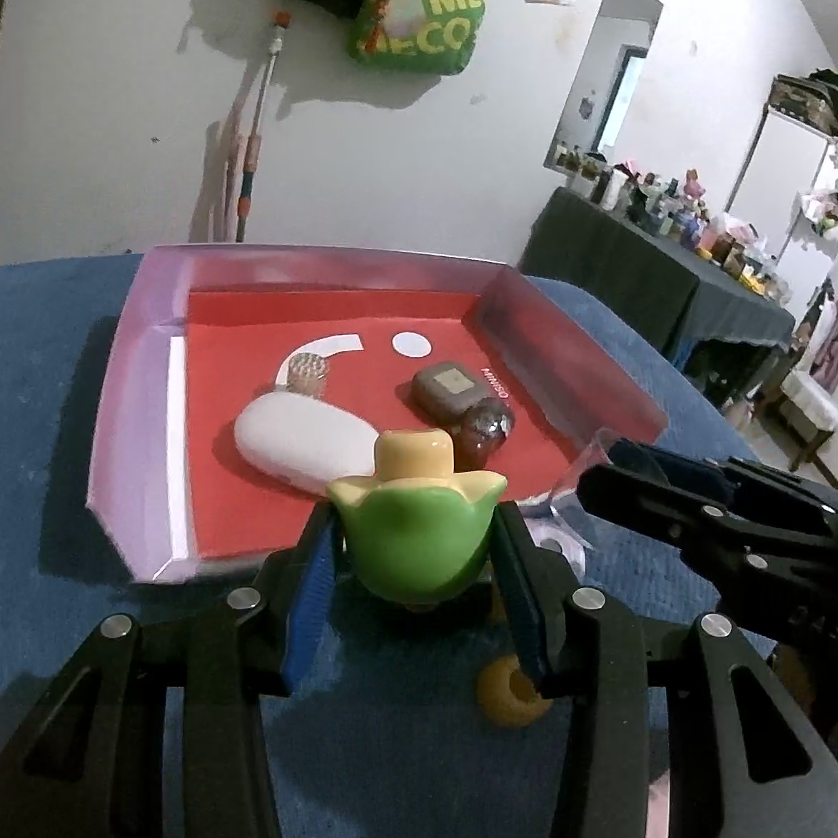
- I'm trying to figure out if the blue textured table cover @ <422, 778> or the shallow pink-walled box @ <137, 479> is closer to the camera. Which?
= blue textured table cover
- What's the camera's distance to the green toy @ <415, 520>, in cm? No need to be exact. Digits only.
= 10
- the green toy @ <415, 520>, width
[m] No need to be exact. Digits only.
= 0.04
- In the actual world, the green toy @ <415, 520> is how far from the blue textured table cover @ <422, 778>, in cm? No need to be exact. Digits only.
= 13
